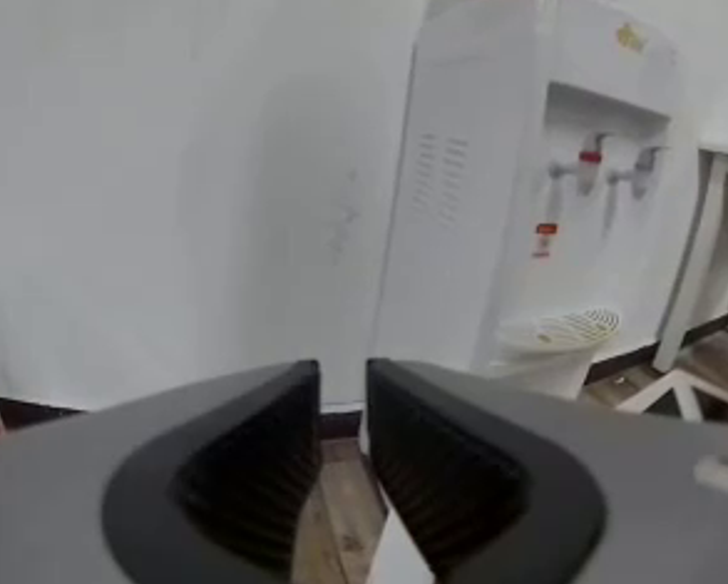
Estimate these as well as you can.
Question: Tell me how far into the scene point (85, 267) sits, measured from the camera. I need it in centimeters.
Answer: 53.0cm

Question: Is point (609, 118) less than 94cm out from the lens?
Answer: Yes

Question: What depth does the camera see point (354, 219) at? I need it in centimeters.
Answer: 62.1cm

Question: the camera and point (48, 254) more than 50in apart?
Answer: No

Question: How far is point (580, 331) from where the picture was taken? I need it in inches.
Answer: 19.4in

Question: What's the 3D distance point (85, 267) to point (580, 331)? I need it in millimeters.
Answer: 751mm

